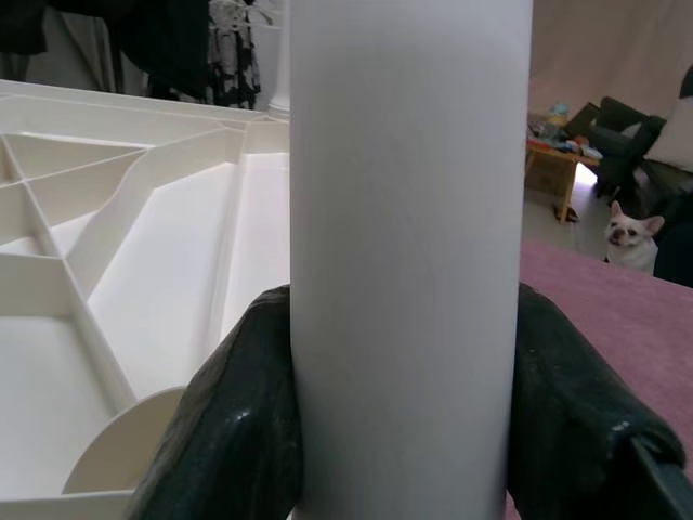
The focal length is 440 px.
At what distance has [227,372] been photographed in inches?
2.40

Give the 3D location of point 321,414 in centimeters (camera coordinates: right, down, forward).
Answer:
(-0.4, 2.3, 6.4)

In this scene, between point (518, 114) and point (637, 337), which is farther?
point (637, 337)

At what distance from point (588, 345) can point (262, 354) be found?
1.89 inches

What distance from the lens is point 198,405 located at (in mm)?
57

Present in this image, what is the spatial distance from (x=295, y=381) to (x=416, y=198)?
33 mm

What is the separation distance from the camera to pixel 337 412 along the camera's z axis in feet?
0.204

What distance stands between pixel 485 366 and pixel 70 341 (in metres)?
0.197

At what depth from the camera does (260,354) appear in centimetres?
6.4

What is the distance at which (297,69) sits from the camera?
0.062m

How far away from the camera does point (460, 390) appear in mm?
60

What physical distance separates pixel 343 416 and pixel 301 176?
35 millimetres

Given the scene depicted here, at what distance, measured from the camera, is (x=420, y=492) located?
0.060 m

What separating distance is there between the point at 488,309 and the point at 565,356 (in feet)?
0.047

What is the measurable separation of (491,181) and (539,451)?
3.8cm

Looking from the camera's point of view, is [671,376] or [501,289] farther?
[671,376]

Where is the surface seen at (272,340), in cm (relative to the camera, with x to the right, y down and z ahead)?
(-1.2, 1.3, 6.7)

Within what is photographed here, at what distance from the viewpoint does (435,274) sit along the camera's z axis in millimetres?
58

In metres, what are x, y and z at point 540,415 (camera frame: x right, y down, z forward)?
(0.027, 0.023, 0.061)

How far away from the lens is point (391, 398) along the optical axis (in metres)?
0.059
